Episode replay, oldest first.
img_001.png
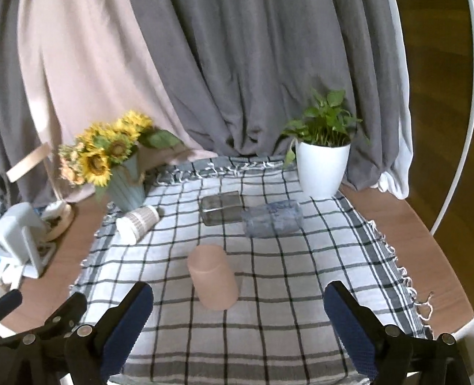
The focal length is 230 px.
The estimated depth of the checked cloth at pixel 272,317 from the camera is 32 centimeters.
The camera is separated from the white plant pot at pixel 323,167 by 50 centimeters.
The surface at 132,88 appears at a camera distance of 56 centimeters.
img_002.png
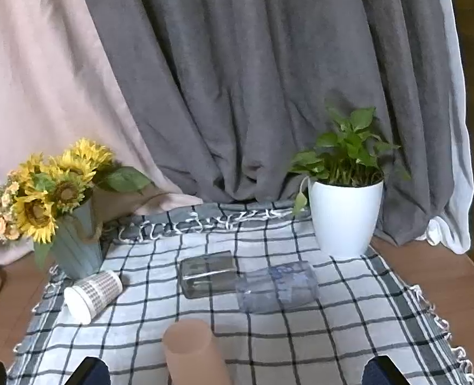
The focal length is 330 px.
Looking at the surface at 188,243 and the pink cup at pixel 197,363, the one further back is the surface at 188,243.
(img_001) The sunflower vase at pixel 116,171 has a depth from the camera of 52 centimeters.
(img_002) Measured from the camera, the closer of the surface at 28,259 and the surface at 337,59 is the surface at 337,59.
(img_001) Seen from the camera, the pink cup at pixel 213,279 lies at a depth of 30 centimeters.
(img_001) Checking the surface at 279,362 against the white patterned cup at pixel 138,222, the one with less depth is the surface at 279,362.
